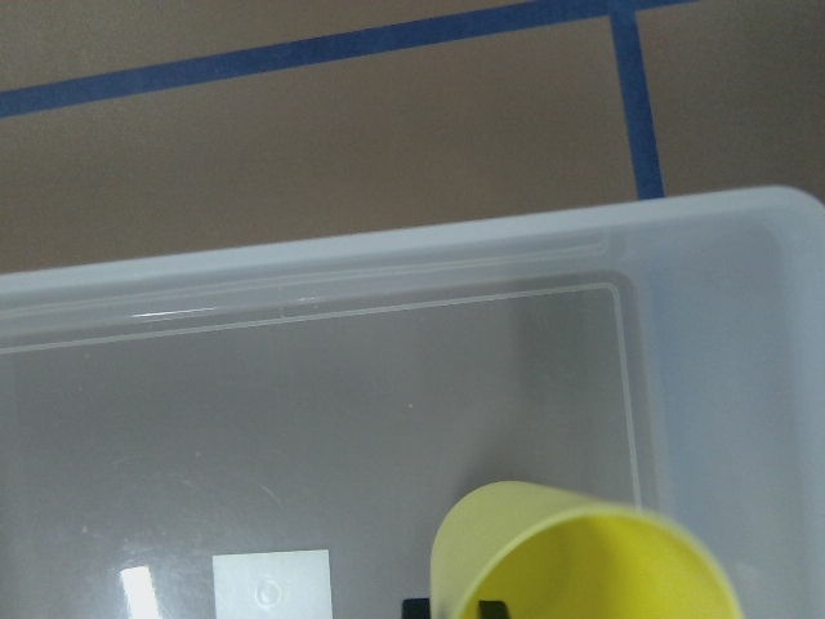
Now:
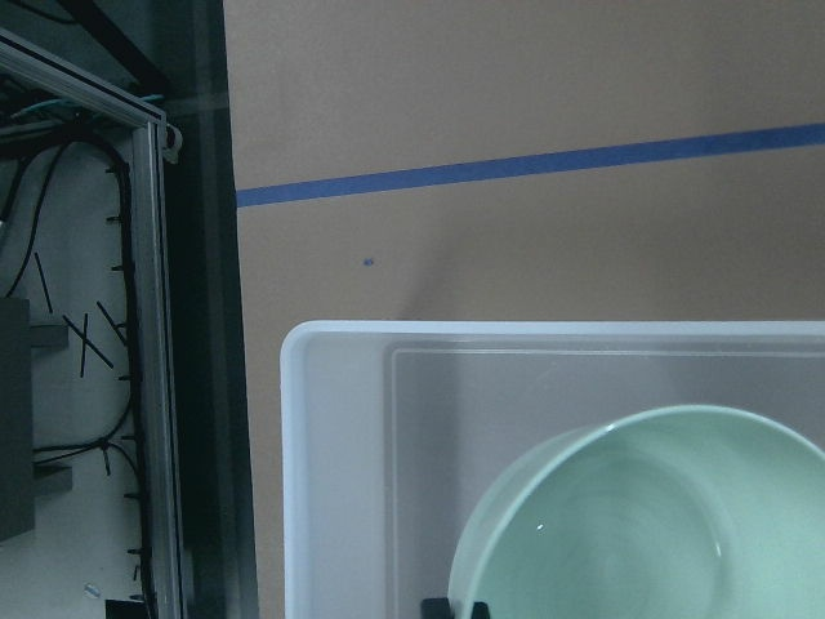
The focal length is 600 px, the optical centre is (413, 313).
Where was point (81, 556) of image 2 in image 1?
out of view
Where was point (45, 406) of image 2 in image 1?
out of view
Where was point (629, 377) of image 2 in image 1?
[186, 363]
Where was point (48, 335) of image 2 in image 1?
out of view
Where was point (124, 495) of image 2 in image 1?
out of view
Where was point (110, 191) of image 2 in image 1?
out of view
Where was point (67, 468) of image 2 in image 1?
out of view
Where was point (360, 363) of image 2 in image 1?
out of view
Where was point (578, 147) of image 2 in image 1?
[96, 73]
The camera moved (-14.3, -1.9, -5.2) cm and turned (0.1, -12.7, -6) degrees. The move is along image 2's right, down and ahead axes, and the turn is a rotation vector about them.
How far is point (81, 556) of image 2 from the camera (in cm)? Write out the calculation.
Match in image 1: out of view, so can't triangulate
Estimated depth: about 123.3 cm
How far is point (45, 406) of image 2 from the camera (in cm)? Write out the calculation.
Match in image 1: out of view, so can't triangulate
Estimated depth: about 125.3 cm
